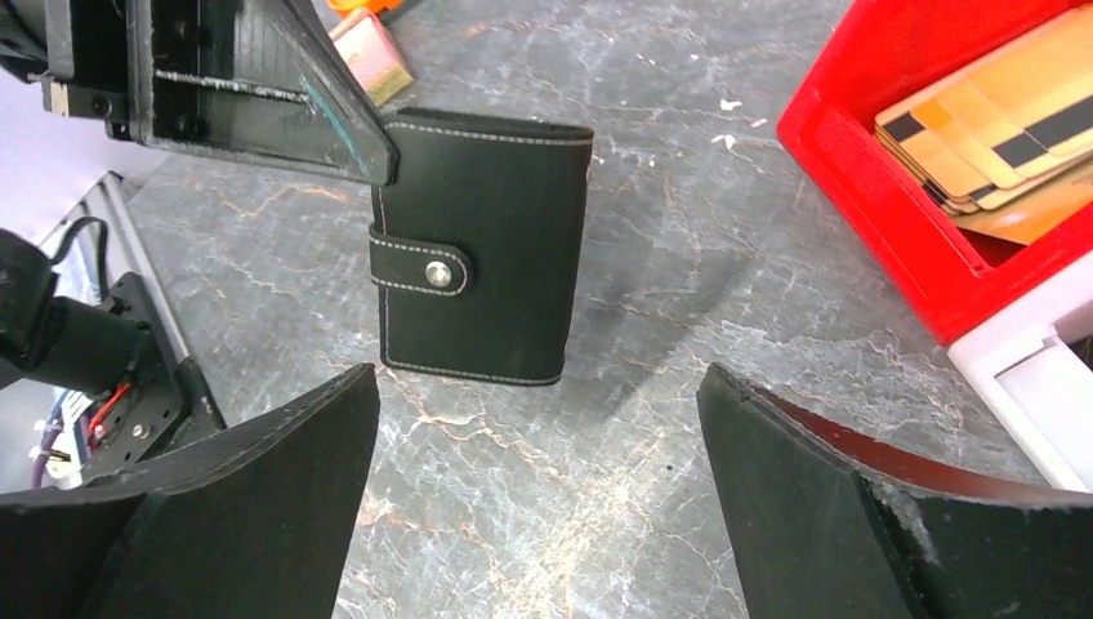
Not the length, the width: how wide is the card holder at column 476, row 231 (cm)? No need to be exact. roughly 8 cm
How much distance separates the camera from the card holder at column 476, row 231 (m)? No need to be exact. roughly 0.20 m
